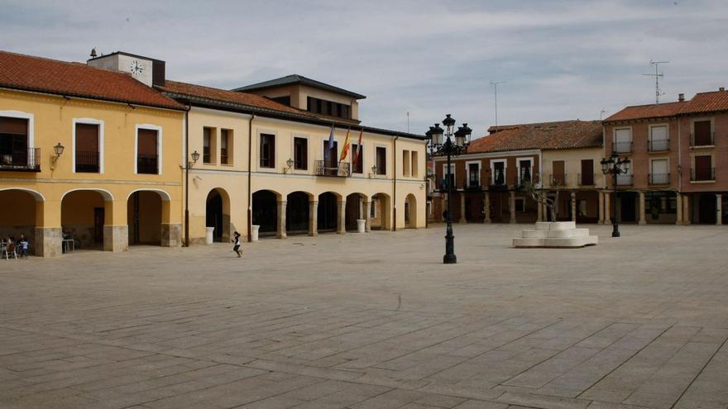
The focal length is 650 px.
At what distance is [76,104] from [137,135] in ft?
10.1

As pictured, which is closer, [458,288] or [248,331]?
[248,331]

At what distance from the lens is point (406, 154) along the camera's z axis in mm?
47188

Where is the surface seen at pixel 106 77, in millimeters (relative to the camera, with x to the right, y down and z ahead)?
(-11999, -5932, 30469)

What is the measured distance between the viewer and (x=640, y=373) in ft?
21.8

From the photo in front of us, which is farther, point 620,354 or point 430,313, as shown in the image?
point 430,313

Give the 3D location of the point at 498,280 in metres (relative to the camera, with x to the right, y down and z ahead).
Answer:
(3.18, 1.80, 15.48)

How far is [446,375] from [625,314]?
16.2 feet

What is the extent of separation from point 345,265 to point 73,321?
36.1ft

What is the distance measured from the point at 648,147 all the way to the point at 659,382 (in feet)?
170

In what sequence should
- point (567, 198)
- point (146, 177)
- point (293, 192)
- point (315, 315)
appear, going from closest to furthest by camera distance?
point (315, 315) → point (146, 177) → point (293, 192) → point (567, 198)

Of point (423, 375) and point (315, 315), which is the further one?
point (315, 315)

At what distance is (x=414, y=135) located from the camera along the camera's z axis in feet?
155

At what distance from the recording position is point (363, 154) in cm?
4272

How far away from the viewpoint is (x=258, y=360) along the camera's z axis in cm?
751

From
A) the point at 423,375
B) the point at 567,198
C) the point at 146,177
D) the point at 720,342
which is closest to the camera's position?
the point at 423,375

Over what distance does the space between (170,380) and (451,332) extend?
398 cm

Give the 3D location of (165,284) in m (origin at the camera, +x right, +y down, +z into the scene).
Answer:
(-4.81, 1.94, 15.81)

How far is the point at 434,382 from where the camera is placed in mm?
6492

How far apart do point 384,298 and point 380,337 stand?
12.5ft

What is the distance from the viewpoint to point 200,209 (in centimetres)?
3180

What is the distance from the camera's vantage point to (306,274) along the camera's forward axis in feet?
58.6

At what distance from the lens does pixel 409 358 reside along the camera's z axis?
24.8ft
